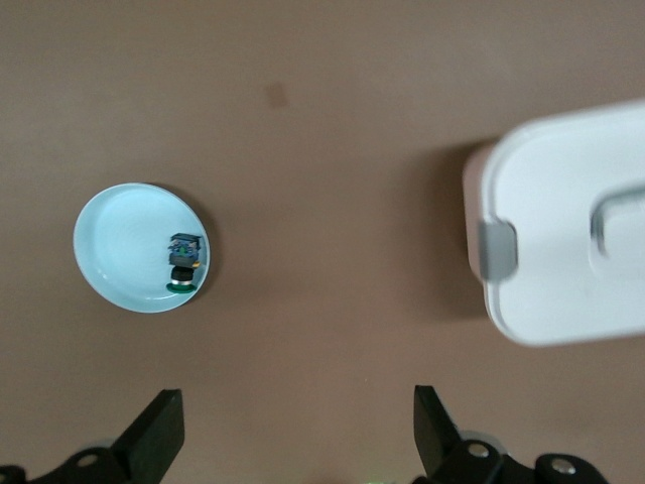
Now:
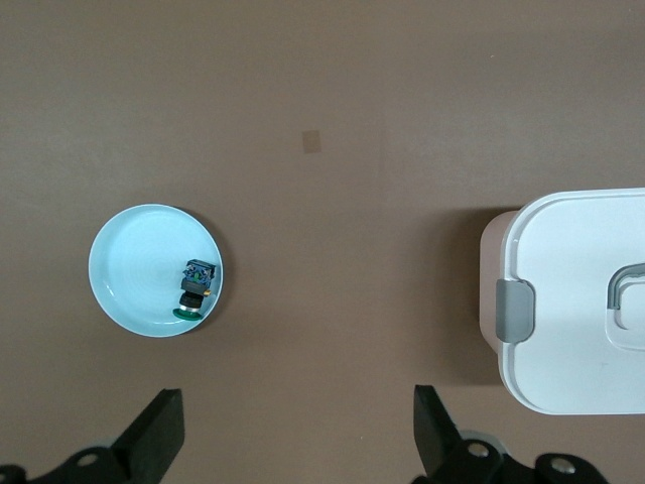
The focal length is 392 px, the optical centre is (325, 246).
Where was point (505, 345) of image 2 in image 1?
[489, 286]
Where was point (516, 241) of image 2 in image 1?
[494, 181]
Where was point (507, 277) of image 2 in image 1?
[487, 219]
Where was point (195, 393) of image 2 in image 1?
[202, 358]
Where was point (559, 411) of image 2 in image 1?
[546, 341]
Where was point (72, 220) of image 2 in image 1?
[48, 209]
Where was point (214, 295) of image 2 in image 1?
[204, 266]
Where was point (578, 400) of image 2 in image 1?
[564, 328]
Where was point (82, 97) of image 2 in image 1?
[26, 77]
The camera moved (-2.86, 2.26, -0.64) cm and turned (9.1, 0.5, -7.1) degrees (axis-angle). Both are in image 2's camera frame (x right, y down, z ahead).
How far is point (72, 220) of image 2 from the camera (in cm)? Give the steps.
In image 1: (48, 209)
Lens distortion: small
Corrected for the turn = (48, 209) rotated by (-9.1, -0.5, 7.1) degrees = (48, 237)
Shift in x = 48 - 72 = -24 px
Pixels from centre = 48 - 325 = -277 px
Depth = (focal length * move right - pixels from centre * move ahead) / shift = (392 * (-2.86) - (-277) * (-0.64)) / (-24) = (-1121.12 - 177.28) / (-24) = -1298.4 / (-24) = 54.1 cm
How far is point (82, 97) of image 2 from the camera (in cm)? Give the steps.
In image 1: (26, 77)
Lens distortion: small
Corrected for the turn = (26, 77) rotated by (-9.1, -0.5, 7.1) degrees = (57, 113)
Shift in x = 57 - 82 = -25 px
Pixels from centre = 57 - 325 = -268 px
Depth = (focal length * move right - pixels from centre * move ahead) / shift = (392 * (-2.86) - (-268) * (-0.64)) / (-25) = (-1121.12 - 171.52) / (-25) = -1292.64 / (-25) = 51.7 cm
